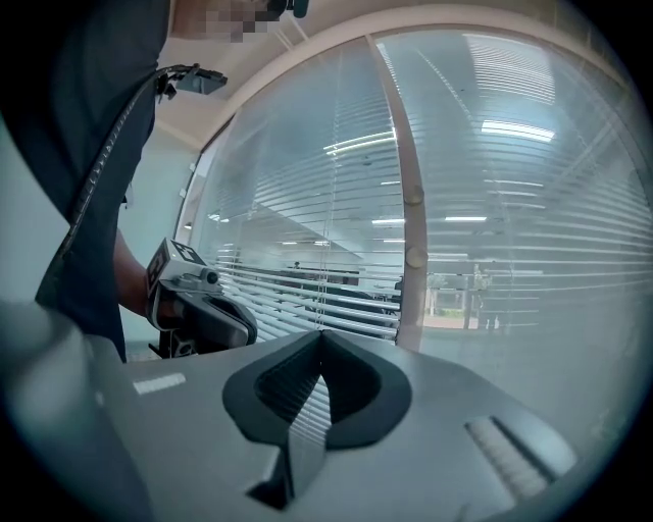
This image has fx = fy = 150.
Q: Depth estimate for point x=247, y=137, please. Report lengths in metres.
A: The camera sees point x=247, y=137 at a depth of 0.635 m.
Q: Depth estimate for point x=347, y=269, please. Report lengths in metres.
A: The camera sees point x=347, y=269 at a depth of 0.278 m.
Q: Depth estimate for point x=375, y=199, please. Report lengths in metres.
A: The camera sees point x=375, y=199 at a depth of 0.269 m.
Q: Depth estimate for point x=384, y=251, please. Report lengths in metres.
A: The camera sees point x=384, y=251 at a depth of 0.247 m.
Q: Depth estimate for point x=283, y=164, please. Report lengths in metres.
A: The camera sees point x=283, y=164 at a depth of 0.431 m.
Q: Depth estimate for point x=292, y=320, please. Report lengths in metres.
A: The camera sees point x=292, y=320 at a depth of 0.318 m.
